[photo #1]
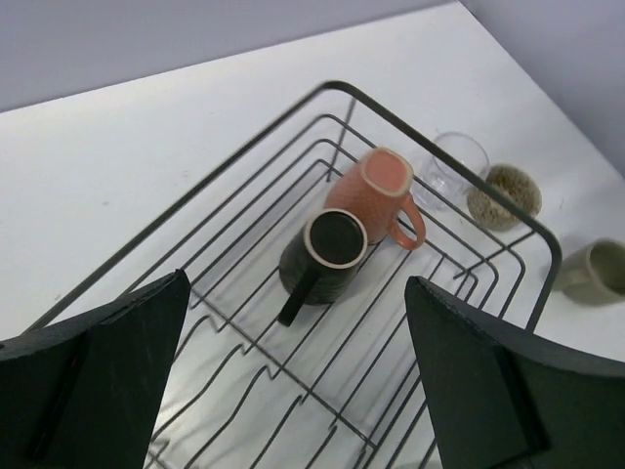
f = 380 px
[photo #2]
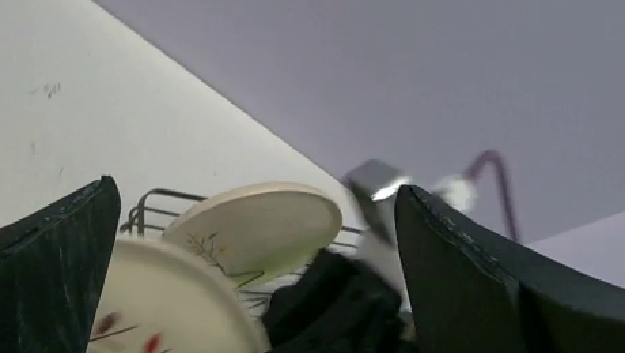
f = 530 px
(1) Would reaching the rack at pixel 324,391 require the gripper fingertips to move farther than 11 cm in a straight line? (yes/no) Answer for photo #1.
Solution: yes
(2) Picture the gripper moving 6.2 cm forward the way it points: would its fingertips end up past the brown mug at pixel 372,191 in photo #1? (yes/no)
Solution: no
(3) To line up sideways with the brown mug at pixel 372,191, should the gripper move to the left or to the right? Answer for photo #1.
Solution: right
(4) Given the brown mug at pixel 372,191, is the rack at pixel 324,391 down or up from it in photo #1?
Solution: down
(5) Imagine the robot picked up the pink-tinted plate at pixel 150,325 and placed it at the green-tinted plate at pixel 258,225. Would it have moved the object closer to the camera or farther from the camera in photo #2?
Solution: farther
